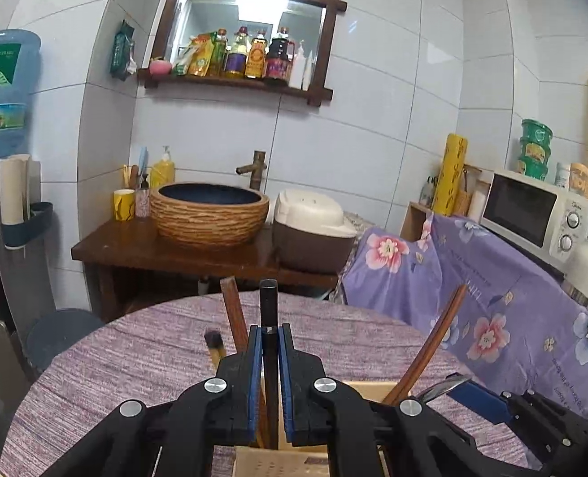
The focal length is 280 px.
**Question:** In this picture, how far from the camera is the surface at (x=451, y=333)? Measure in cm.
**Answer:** 80.8 centimetres

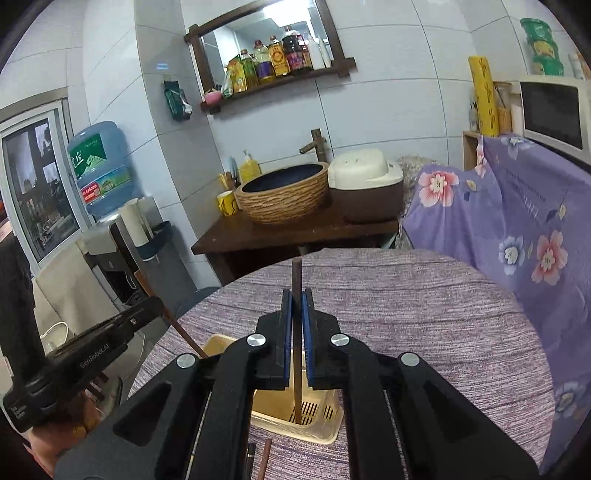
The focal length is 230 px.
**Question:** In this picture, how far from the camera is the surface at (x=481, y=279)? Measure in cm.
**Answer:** 33.4 centimetres

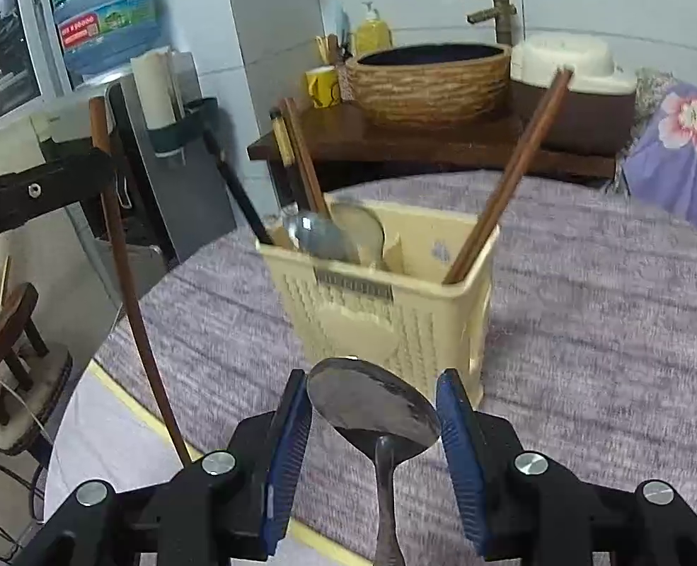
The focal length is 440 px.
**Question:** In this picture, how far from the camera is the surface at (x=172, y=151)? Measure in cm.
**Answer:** 87.2 centimetres

